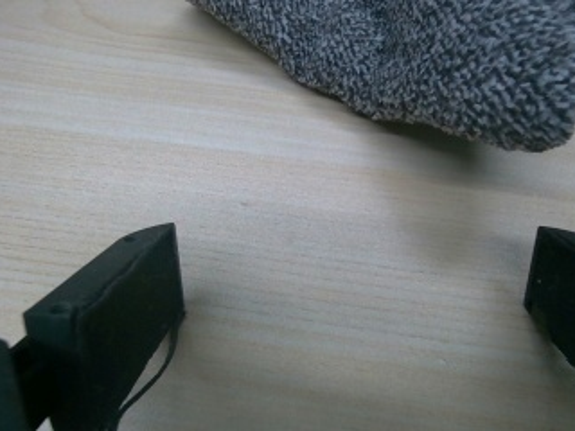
Tell me the distance from the viewpoint to the spot at column 487, row 133. Answer in a sentence. As far as I can tell, the spot at column 487, row 133 is 0.088 meters from the camera.
Depth-wise, how much farther is the spot at column 277, row 74 than the spot at column 200, row 356? Answer in a sentence. The range offset of the spot at column 277, row 74 beyond the spot at column 200, row 356 is 0.043 meters.
How far is the grey cloth @ column 441, row 61 from the spot at column 353, row 340? Answer in a sentence. The direct distance between the grey cloth @ column 441, row 61 and the spot at column 353, row 340 works out to 0.071 meters.
Say the depth of the grey cloth @ column 441, row 61. Answer in a sentence. Looking through the camera, the grey cloth @ column 441, row 61 is about 0.091 meters away.
Range to the spot at column 281, row 334? Answer in a sentence. Along the camera's viewing axis, the spot at column 281, row 334 is 0.098 meters out.
How far is the spot at column 460, row 316 from me, looking through this camera? Answer in a sentence. The depth at the spot at column 460, row 316 is 0.097 meters.
Could you estimate how far the spot at column 286, row 218 is from the camera? Answer in a sentence. Relative to the camera, the spot at column 286, row 218 sits at a depth of 0.113 meters.
So how far is the spot at column 487, row 133 from the spot at column 277, row 74? Answer in a sentence. The 3D distance between the spot at column 487, row 133 and the spot at column 277, row 74 comes to 0.079 meters.
